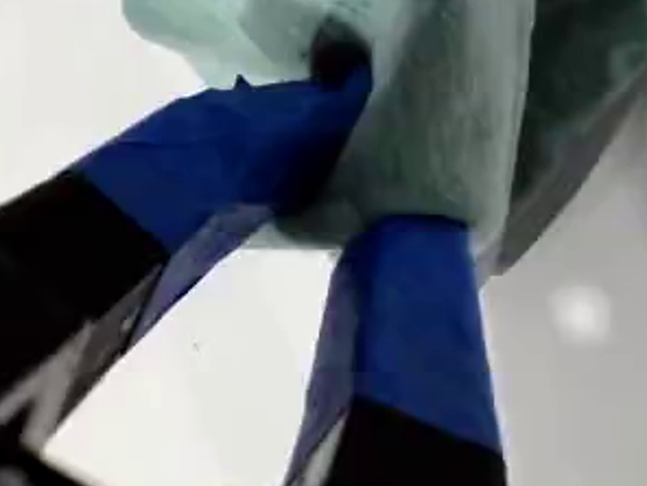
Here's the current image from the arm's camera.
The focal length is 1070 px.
[request] please estimate depth for point (562, 414)
[reply] About 11.4 inches
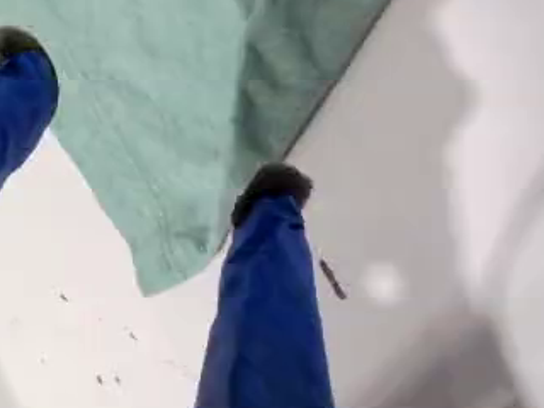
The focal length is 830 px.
[request] please estimate depth for point (410, 21)
[reply] About 10.8 inches
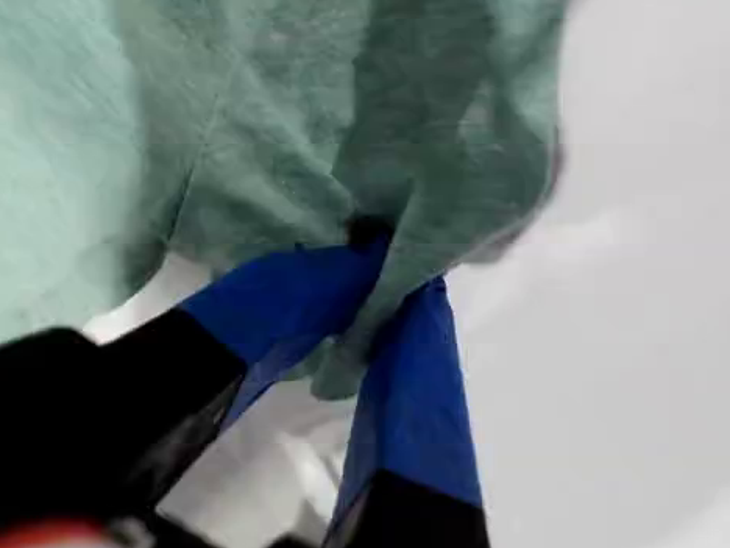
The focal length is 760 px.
[request] please estimate depth for point (716, 169)
[reply] About 7.0 inches
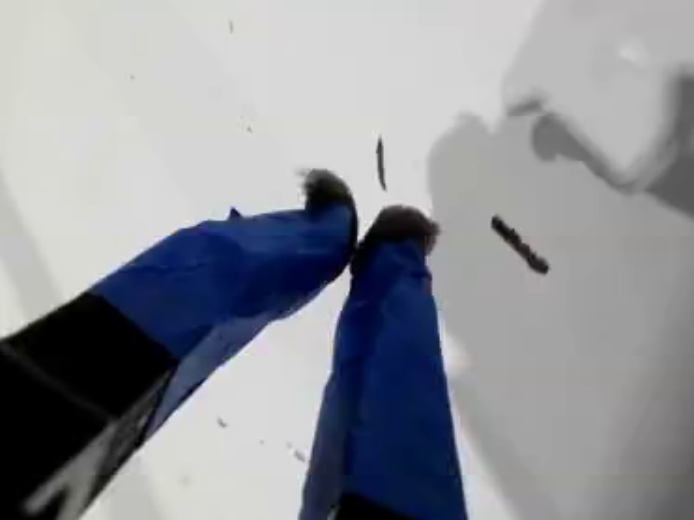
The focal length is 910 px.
[request] please estimate depth for point (666, 511)
[reply] About 6.6 inches
